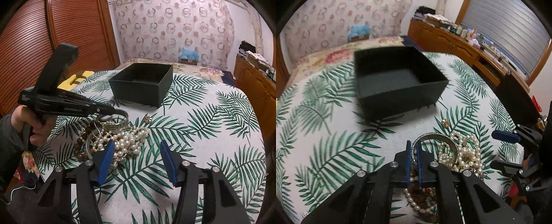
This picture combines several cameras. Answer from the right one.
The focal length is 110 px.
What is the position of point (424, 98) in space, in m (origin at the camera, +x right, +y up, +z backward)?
(0.016, 0.029, -0.158)

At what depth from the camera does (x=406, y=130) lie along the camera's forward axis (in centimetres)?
15.5

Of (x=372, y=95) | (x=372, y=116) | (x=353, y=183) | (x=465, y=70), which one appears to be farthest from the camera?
(x=465, y=70)

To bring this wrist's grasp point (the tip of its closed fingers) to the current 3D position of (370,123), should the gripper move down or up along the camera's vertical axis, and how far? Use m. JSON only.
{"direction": "up", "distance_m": 0.026}

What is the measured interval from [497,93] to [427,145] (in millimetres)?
812

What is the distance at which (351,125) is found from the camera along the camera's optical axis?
0.450 feet

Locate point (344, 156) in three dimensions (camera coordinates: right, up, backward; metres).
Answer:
(-0.092, -0.052, -0.113)

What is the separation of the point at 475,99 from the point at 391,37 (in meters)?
1.308

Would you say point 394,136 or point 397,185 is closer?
point 397,185

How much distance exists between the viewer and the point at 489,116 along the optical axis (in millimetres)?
223

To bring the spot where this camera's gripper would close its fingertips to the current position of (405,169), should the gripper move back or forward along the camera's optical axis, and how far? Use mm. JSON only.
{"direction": "back", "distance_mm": 55}

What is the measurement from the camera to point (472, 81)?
29.3 centimetres

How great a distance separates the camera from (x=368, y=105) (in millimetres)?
113

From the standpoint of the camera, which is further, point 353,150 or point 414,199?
point 353,150

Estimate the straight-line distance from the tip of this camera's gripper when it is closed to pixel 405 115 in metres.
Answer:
0.054

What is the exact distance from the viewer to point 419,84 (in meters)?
0.127

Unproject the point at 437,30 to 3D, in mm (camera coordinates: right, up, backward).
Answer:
(350, 1309, -1169)

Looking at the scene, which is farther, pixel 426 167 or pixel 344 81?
pixel 344 81

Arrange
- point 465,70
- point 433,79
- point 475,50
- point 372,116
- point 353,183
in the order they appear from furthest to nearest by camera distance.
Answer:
point 475,50 > point 465,70 > point 433,79 > point 372,116 > point 353,183

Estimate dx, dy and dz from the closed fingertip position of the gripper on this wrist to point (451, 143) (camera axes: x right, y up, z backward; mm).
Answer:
(52, -1, -4)

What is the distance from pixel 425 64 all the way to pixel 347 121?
0.549ft

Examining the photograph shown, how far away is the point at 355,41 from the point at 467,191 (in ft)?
6.116

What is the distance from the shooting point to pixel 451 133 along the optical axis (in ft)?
0.536

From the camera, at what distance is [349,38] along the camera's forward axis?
1123 millimetres

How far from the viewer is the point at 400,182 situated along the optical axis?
0.064 metres

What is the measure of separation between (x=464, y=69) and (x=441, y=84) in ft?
0.844

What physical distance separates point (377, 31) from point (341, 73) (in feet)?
6.293
